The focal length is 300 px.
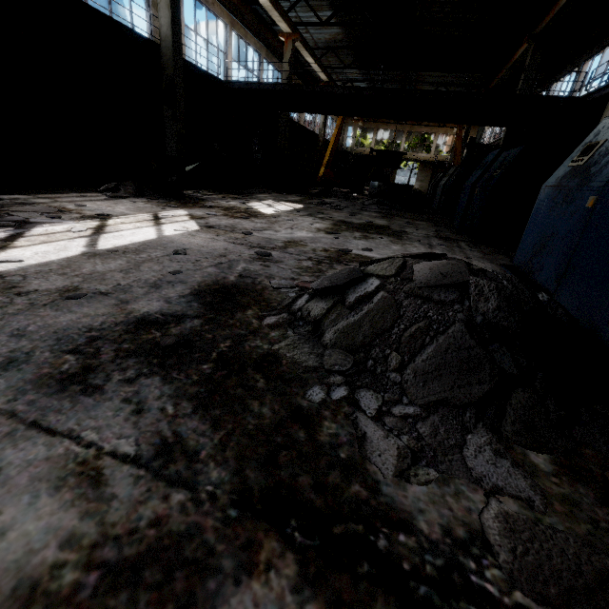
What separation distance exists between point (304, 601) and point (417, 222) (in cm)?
837

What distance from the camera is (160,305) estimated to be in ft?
6.31

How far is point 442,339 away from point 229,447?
3.49ft

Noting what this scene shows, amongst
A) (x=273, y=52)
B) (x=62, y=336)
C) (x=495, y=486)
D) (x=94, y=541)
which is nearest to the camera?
(x=94, y=541)

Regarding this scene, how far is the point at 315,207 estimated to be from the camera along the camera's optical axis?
846cm

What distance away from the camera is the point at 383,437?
1.13 meters

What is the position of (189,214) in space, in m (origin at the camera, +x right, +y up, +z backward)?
(-1.95, 1.53, -5.18)

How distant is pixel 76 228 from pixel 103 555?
11.9ft

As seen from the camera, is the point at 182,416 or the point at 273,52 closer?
the point at 182,416

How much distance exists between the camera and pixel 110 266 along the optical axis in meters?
2.46

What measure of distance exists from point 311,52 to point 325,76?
4.06m

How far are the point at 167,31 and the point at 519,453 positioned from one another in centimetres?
1307

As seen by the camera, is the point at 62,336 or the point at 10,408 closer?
the point at 10,408

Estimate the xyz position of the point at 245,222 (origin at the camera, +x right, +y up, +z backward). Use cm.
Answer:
(-99, 138, -509)

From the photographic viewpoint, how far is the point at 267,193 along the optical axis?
11289 millimetres

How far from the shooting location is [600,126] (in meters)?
3.23

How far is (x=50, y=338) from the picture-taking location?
1479 millimetres

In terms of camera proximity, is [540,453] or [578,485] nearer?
[578,485]

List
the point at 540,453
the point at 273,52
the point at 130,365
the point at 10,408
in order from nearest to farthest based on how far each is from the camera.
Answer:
1. the point at 10,408
2. the point at 540,453
3. the point at 130,365
4. the point at 273,52

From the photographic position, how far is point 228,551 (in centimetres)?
75

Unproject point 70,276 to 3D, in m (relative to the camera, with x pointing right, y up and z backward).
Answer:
(-1.69, 0.20, -2.20)

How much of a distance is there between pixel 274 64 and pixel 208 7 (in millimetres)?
8022

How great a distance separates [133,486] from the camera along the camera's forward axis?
87cm
